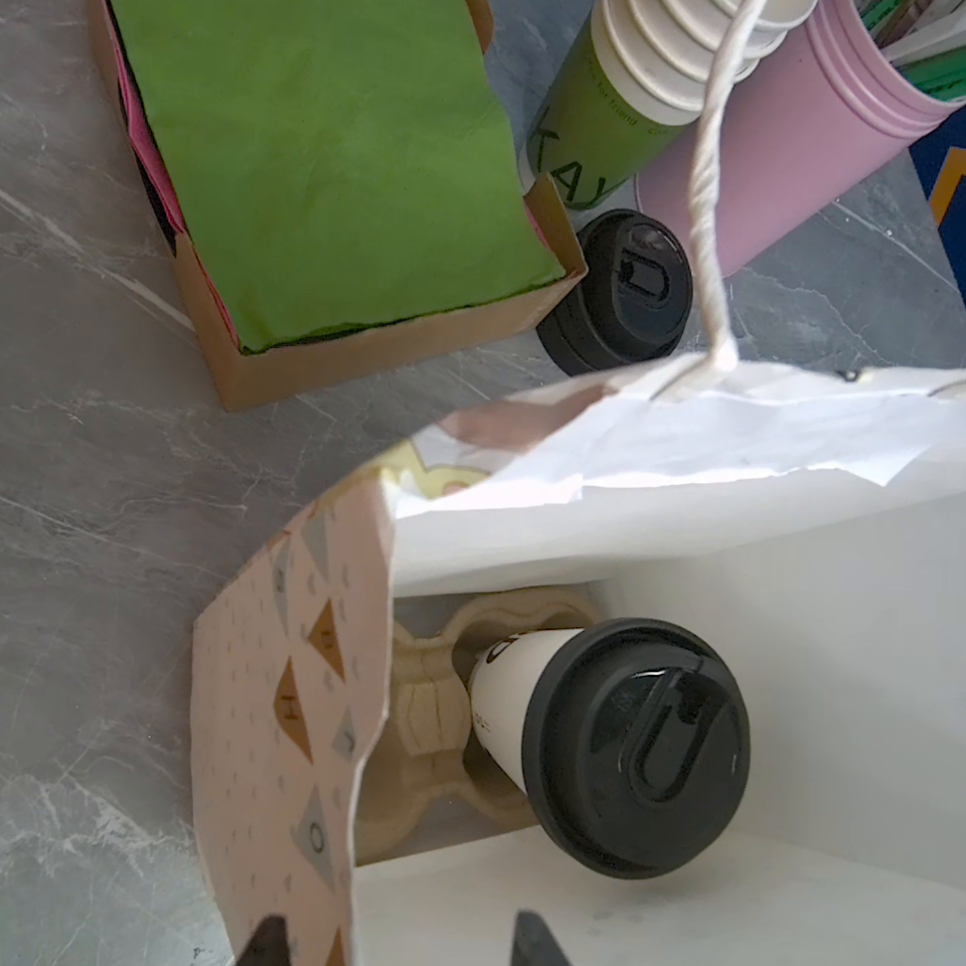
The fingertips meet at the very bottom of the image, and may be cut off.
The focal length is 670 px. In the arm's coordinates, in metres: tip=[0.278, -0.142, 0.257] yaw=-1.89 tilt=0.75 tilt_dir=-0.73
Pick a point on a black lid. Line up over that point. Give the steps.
Black lid: pixel (615, 324)
Spot straight below the gripper: (227, 792)
Offset right in the picture: about 0.204 m
Offset up in the picture: about 0.242 m
Picture right, in the arm's axes = (cos(yaw), sin(yaw)) = (cos(-1.89), sin(-1.89)) = (-0.314, -0.949)
Picture up, in the arm's axes = (-sin(yaw), cos(yaw)) = (0.949, -0.314)
Move = offset right * picture right + offset up * picture up = 0.204 * (-0.314, -0.949) + 0.242 * (0.949, -0.314) = (0.166, -0.270) m
New position = tip + move = (0.278, -0.142) + (0.166, -0.270) = (0.444, -0.412) m
Length of the move = sqrt(0.166^2 + (-0.270)^2) = 0.317 m
Already lined up (within 0.02 m)? 0.317 >= 0.02, so no
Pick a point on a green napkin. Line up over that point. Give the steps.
Green napkin: pixel (330, 125)
Spot straight below the gripper: (227, 792)
Offset right in the picture: about 0.033 m
Offset up in the picture: about 0.312 m
Picture right, in the arm's axes = (cos(yaw), sin(yaw)) = (cos(-1.89), sin(-1.89)) = (-0.314, -0.949)
Picture up, in the arm's axes = (-sin(yaw), cos(yaw)) = (0.949, -0.314)
Move = offset right * picture right + offset up * picture up = 0.033 * (-0.314, -0.949) + 0.312 * (0.949, -0.314) = (0.286, -0.129) m
New position = tip + move = (0.278, -0.142) + (0.286, -0.129) = (0.564, -0.271) m
Length of the move = sqrt(0.286^2 + (-0.129)^2) = 0.314 m
Already lined up (within 0.02 m)? 0.314 >= 0.02, so no
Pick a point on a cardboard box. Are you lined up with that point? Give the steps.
Cardboard box: pixel (257, 378)
Spot straight below the gripper: (227, 792)
Offset right in the picture: about 0.003 m
Offset up in the picture: about 0.183 m
Picture right, in the arm's axes = (cos(yaw), sin(yaw)) = (cos(-1.89), sin(-1.89)) = (-0.314, -0.949)
Picture up, in the arm's axes = (-sin(yaw), cos(yaw)) = (0.949, -0.314)
Move = offset right * picture right + offset up * picture up = 0.003 * (-0.314, -0.949) + 0.183 * (0.949, -0.314) = (0.173, -0.060) m
New position = tip + move = (0.278, -0.142) + (0.173, -0.060) = (0.451, -0.202) m
Length of the move = sqrt(0.173^2 + (-0.060)^2) = 0.183 m
Lined up (within 0.02 m)? 0.183 >= 0.02, so no
